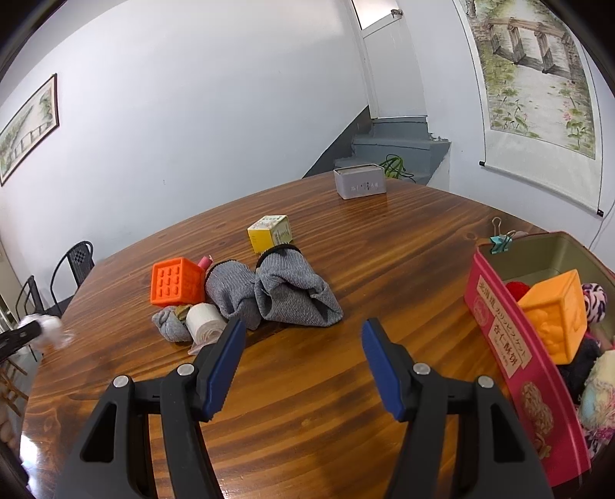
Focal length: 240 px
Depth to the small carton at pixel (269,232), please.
about 338 mm
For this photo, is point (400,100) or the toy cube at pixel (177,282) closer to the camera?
the toy cube at pixel (177,282)
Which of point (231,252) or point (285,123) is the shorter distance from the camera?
point (231,252)
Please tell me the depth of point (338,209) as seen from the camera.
about 465 mm
